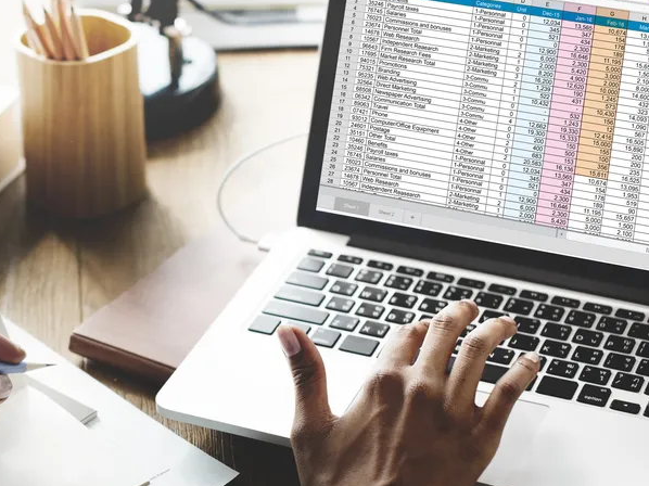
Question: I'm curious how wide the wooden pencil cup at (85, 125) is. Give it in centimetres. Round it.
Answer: 8

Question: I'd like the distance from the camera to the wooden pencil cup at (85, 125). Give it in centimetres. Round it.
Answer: 107

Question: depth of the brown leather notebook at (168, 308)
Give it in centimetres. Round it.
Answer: 99

